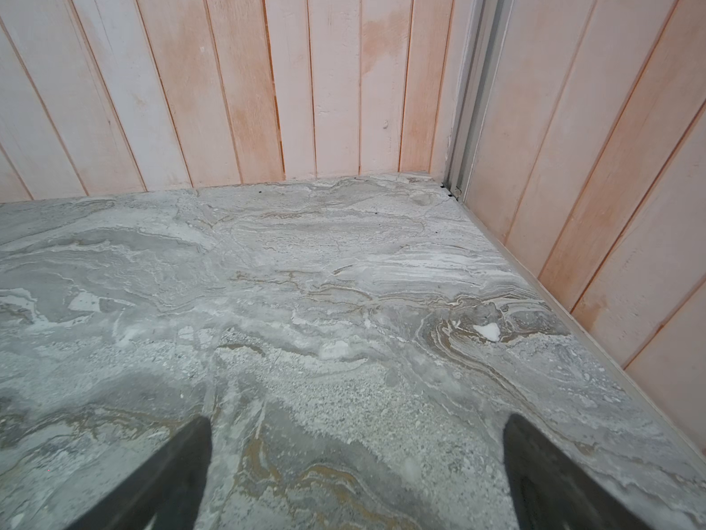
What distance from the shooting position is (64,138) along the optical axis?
394 mm

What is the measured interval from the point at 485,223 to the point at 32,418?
517 mm

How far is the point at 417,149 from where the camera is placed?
0.487 m

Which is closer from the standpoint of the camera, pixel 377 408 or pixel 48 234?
pixel 377 408

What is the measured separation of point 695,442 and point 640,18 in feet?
1.036

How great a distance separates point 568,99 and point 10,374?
1.761 feet

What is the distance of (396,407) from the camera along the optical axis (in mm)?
207

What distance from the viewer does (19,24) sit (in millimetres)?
330

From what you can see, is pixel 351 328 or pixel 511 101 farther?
pixel 511 101

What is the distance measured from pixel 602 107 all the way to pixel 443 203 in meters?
0.187

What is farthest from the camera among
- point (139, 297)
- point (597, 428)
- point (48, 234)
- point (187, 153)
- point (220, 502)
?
point (187, 153)

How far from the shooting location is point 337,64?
40.4 cm

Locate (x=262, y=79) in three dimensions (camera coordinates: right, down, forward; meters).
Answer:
(-0.121, -0.232, 0.399)

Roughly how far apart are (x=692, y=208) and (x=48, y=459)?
0.461m

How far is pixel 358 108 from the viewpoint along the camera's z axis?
0.439 m

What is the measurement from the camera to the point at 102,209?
40.0 centimetres

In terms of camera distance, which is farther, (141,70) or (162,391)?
(141,70)

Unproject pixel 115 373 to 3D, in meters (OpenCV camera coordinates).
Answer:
(-0.175, 0.075, 0.225)

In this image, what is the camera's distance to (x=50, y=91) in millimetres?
366

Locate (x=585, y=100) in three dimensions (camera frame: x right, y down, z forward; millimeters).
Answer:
(228, -151, 290)

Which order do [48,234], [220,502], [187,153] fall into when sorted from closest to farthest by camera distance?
[220,502], [48,234], [187,153]

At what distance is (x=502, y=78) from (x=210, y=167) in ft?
1.389

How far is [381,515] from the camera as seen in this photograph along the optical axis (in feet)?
0.538
